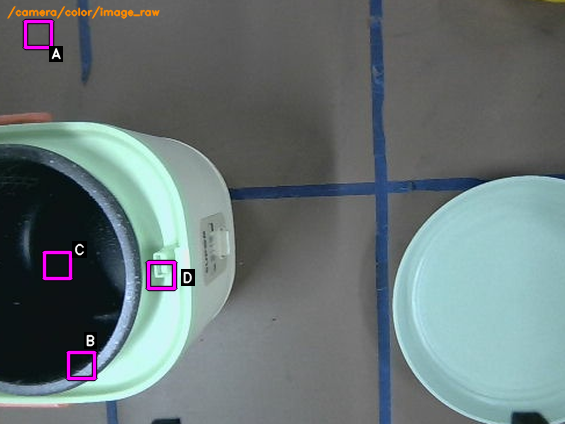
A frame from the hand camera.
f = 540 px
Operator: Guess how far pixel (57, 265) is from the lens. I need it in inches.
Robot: 16.5in
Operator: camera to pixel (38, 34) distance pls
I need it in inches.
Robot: 18.5in
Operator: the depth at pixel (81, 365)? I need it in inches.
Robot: 12.3in
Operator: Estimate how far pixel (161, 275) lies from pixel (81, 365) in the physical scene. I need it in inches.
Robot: 3.0in
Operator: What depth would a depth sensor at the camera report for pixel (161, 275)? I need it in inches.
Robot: 11.6in
